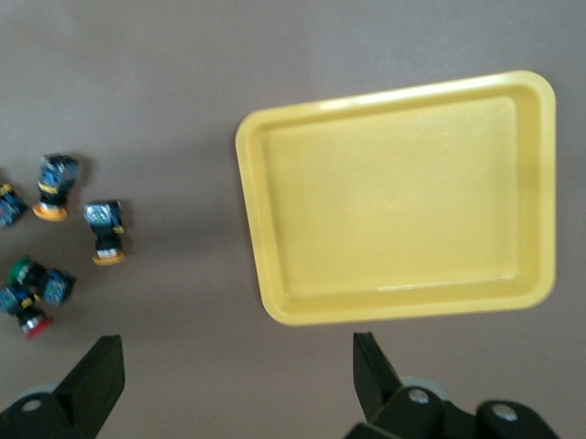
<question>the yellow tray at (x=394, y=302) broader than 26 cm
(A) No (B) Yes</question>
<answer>(B)</answer>
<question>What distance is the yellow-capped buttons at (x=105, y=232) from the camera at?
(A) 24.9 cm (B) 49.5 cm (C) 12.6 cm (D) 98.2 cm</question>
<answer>(B)</answer>
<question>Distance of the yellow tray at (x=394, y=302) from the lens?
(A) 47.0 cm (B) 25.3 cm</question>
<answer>(A)</answer>
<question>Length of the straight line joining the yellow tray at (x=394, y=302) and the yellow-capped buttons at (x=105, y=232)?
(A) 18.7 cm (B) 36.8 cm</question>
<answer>(B)</answer>
